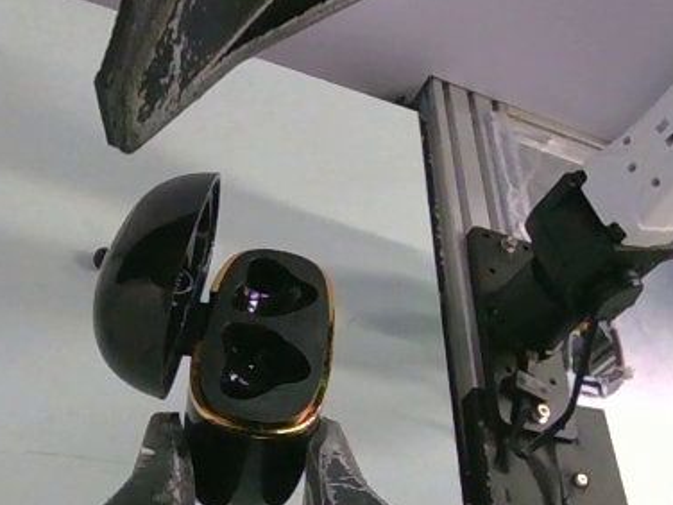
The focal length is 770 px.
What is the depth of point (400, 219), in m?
0.661
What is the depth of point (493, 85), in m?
0.809
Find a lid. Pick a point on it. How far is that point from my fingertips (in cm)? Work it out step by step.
Where the fingertips would meet: pixel (260, 438), depth: about 14.9 cm
Lid: pixel (154, 265), depth: about 12.2 cm
Forward = object depth - fingertip depth = 12.2 - 14.9 = -2.7 cm
Right of the fingertips: about -1.6 cm
Down from the fingertips: about -3.1 cm
Straight-line distance = sqrt(forward^2 + right^2 + down^2) = sqrt((-2.7)^2 + (-1.6)^2 + (-3.1)^2) = 4.4 cm
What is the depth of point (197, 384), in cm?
12.1
